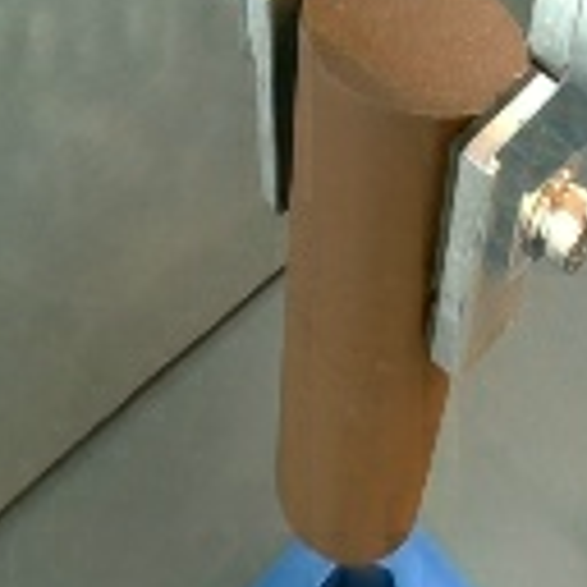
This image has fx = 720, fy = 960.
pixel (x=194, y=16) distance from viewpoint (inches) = 18.7
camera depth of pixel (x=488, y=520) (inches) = 16.4
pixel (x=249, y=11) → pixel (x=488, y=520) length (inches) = 13.3
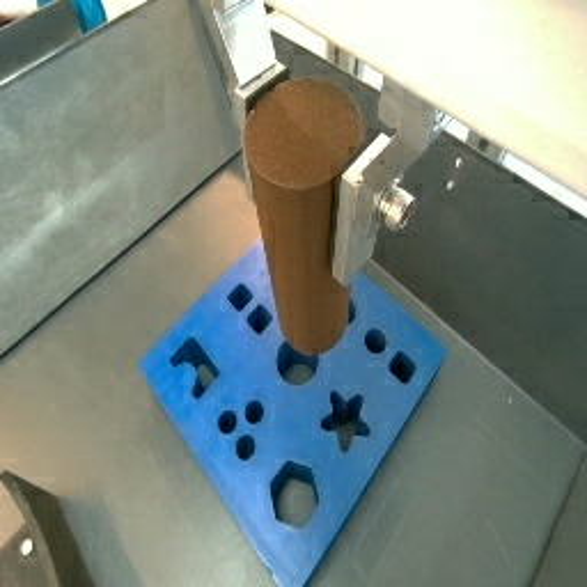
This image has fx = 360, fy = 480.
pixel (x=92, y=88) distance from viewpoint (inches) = 19.6
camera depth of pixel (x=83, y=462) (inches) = 15.1
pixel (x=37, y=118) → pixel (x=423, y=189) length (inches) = 19.2
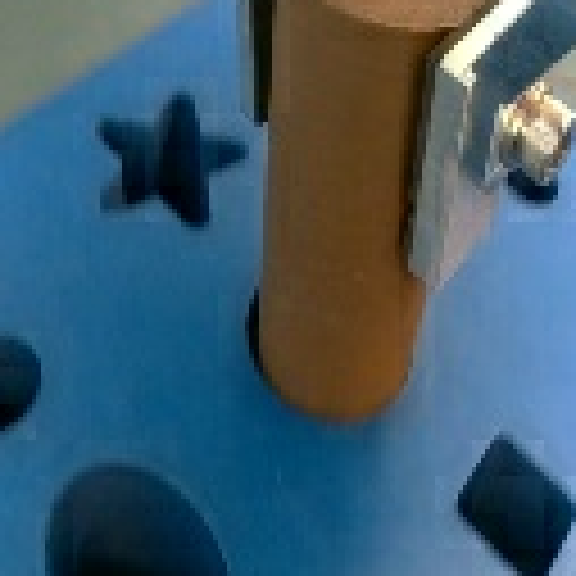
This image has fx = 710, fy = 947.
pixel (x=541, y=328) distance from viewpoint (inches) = 7.5
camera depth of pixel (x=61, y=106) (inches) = 8.7
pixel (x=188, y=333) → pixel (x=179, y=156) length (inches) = 2.8
